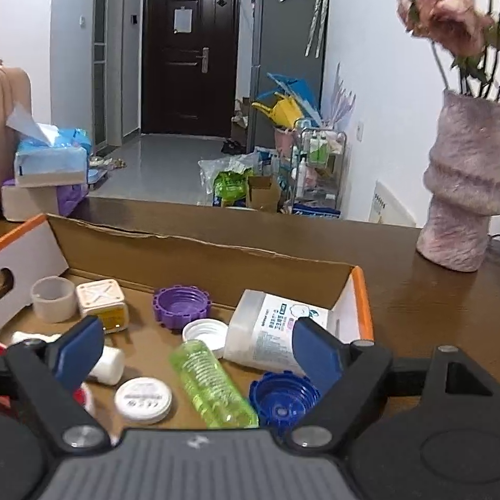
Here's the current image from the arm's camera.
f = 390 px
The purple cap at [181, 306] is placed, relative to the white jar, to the left in this shot.
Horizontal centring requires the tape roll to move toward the right.
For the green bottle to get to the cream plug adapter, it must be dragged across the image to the left.
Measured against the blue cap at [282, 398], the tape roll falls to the left in the image.
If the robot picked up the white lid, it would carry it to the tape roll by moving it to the left in the frame.
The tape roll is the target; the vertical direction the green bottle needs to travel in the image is up.
